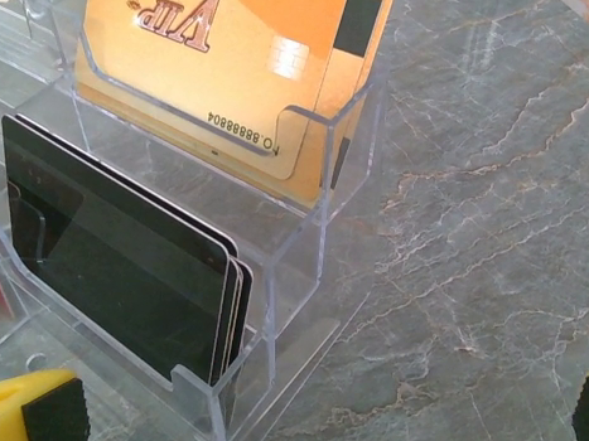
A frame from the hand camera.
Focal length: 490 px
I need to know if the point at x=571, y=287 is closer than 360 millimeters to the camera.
yes

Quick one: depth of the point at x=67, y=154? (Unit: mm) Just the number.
131

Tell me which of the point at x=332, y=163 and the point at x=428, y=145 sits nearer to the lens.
point at x=332, y=163

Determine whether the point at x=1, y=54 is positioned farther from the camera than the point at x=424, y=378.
yes

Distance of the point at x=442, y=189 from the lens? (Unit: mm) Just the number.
216

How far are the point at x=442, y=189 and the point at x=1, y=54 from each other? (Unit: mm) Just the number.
280

